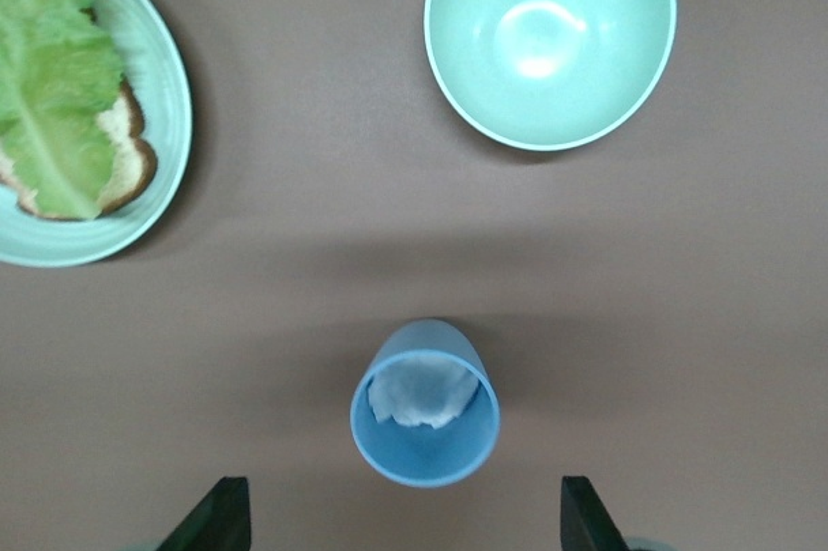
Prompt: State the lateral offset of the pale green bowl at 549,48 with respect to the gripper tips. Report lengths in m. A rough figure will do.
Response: right by 0.08 m

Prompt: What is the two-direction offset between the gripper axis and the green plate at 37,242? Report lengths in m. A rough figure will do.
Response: left by 0.26 m / up by 0.08 m

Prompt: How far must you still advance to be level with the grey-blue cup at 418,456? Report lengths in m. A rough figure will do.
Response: 0.15 m

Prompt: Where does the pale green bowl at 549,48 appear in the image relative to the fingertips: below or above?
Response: above

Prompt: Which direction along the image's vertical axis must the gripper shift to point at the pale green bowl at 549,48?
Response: up

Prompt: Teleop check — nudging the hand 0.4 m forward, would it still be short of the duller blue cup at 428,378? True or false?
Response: false

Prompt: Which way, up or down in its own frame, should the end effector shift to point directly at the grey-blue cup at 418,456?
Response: down

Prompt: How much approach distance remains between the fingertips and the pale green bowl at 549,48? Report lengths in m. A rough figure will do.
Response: 0.18 m

